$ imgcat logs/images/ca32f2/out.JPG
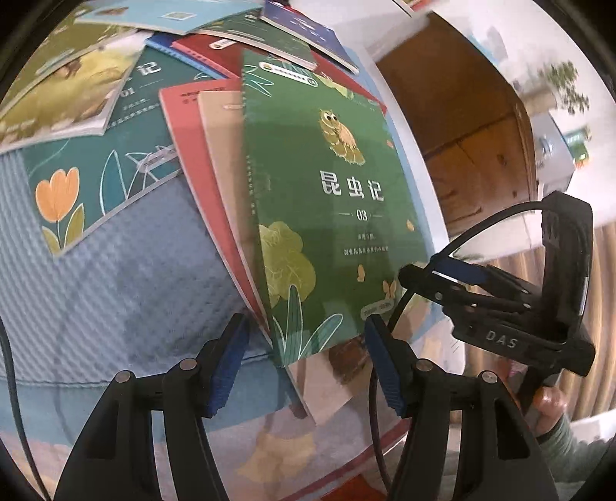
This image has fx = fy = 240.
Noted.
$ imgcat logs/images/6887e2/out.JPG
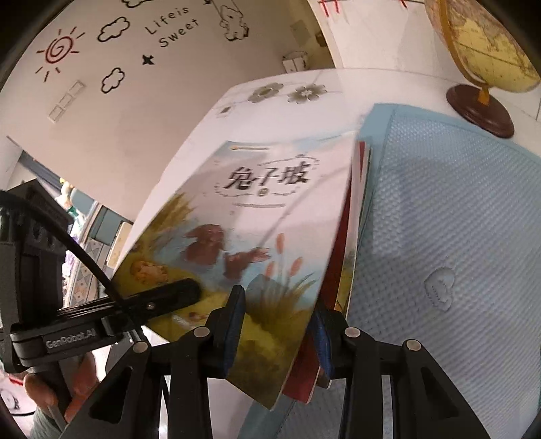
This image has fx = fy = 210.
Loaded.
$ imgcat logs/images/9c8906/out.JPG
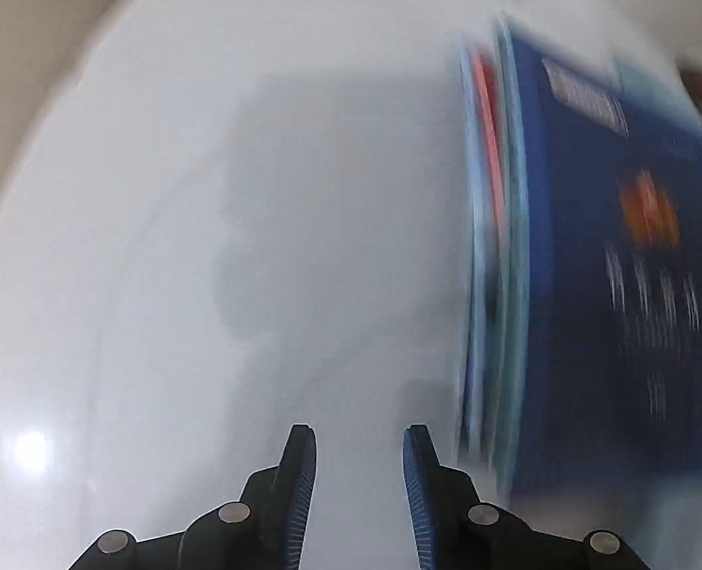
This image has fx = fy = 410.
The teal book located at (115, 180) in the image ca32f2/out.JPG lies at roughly 0.085 meters from the camera.
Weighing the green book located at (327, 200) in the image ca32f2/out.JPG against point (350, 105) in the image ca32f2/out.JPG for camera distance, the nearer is the green book located at (327, 200) in the image ca32f2/out.JPG.
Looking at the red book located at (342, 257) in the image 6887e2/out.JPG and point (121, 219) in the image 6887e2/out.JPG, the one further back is point (121, 219) in the image 6887e2/out.JPG.
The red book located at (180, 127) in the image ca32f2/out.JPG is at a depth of 0.104 meters.
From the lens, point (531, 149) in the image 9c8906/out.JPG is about 0.157 meters away.
